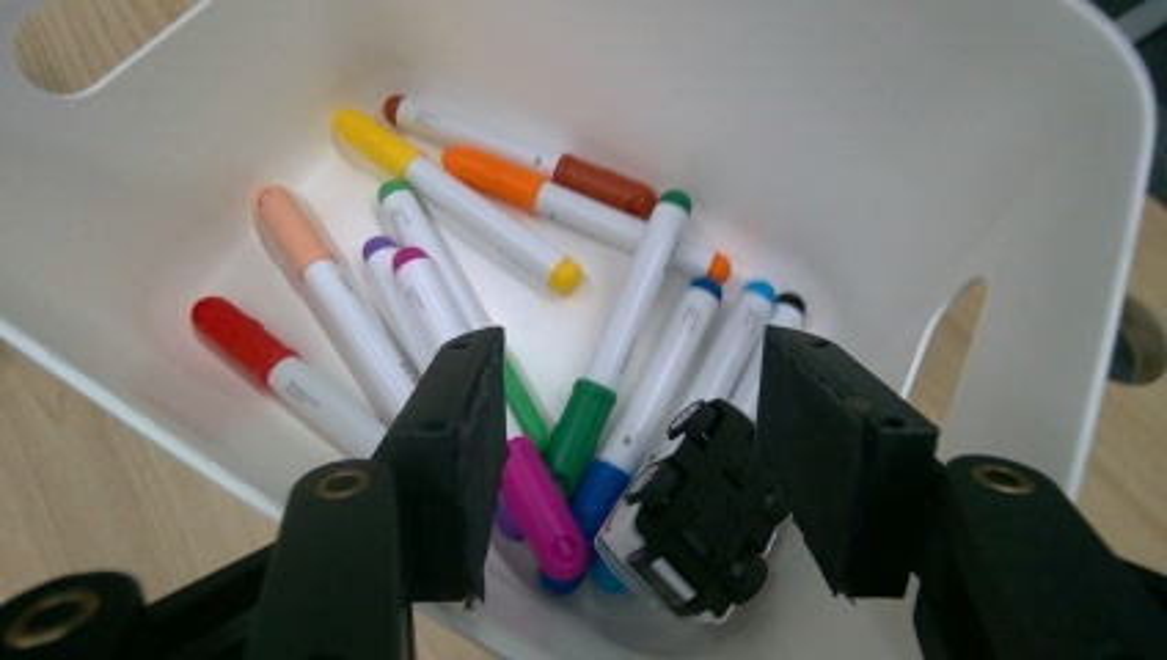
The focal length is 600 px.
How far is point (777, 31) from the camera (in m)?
0.186
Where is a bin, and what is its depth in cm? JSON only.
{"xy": [901, 141], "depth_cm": 18.9}
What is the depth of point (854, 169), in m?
0.208
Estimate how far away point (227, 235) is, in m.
0.245
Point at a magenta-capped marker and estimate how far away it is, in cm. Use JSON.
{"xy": [538, 501], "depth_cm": 20.5}
